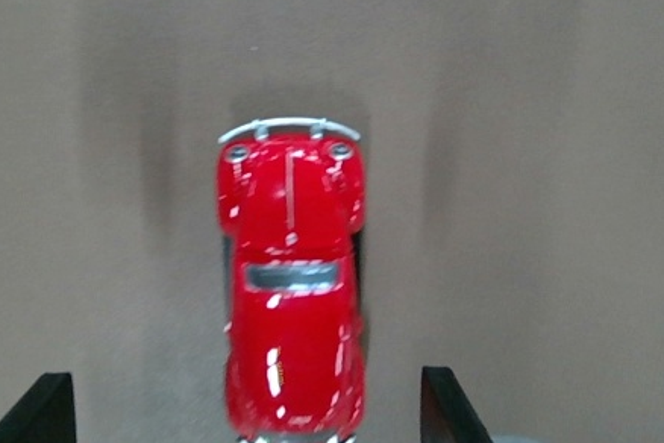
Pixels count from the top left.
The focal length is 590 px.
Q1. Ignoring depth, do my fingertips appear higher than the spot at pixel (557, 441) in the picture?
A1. Yes.

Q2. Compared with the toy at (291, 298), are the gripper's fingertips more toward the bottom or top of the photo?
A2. The gripper's fingertips are closer to the bottom edge than the toy at (291, 298).

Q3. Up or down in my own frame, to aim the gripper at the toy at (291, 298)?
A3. It's up.

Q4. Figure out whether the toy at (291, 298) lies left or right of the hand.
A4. Right!

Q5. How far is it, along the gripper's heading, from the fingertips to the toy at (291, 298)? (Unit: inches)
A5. 0.2 inches in the pointing direction.

